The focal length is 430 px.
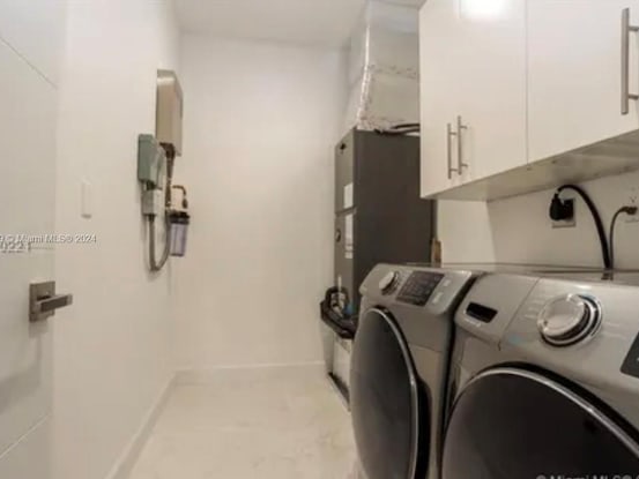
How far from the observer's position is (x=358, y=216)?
267cm

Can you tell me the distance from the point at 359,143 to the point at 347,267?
0.80m

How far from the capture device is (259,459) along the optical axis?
2.00m

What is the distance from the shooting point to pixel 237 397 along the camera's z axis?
2857 mm

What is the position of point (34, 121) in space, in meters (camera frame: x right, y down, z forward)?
(-0.53, -0.22, 0.80)

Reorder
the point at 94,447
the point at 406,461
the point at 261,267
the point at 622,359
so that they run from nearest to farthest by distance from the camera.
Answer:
the point at 622,359
the point at 406,461
the point at 94,447
the point at 261,267

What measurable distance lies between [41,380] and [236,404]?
2007mm

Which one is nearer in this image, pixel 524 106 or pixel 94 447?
pixel 524 106

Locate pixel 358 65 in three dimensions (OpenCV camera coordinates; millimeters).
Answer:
(267, -1185, 2919)

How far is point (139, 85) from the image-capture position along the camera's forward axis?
203cm

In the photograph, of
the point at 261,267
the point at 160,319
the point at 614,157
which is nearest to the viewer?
the point at 614,157

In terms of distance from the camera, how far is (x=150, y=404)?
2.35 metres

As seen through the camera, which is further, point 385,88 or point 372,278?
point 385,88

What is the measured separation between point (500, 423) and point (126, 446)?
5.79ft

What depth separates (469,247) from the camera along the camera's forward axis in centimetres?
202

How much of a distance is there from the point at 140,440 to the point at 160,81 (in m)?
1.88

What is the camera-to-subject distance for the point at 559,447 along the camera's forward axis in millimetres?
531

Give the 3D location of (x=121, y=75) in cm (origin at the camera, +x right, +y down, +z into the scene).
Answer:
(-80, -67, 176)

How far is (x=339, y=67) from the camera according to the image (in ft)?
11.2

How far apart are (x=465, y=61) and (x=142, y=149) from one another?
1446mm

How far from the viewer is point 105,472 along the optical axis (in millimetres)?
1601

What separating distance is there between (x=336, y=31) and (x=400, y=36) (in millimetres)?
544

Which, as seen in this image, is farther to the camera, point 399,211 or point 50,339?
point 399,211
